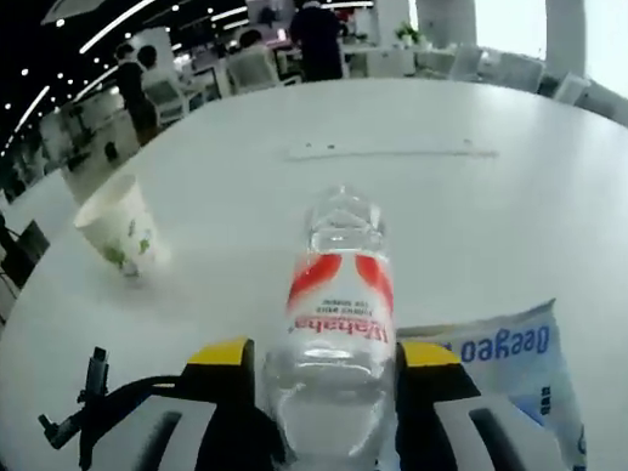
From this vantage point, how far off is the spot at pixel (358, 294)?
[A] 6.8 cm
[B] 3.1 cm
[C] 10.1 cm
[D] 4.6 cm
[C]
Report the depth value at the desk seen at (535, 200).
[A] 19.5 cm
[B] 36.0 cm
[A]
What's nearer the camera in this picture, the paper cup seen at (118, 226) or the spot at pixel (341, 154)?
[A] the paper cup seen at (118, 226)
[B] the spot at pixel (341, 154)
[A]
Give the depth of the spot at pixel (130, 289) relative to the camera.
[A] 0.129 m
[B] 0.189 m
[B]
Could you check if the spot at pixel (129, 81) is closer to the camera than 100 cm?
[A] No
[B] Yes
[A]
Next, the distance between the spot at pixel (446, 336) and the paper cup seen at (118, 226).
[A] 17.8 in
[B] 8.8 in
[B]
